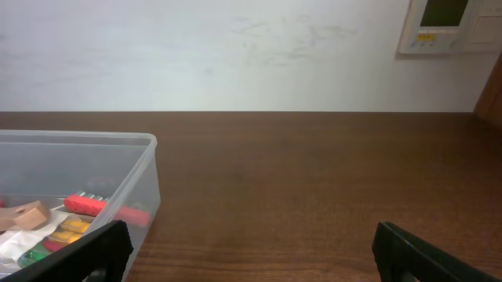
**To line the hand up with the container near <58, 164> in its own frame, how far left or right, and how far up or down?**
9.8 inches to the left, 3.7 inches down

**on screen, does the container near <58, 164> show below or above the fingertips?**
Above

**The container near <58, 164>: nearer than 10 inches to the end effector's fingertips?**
No

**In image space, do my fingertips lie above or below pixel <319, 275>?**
Above

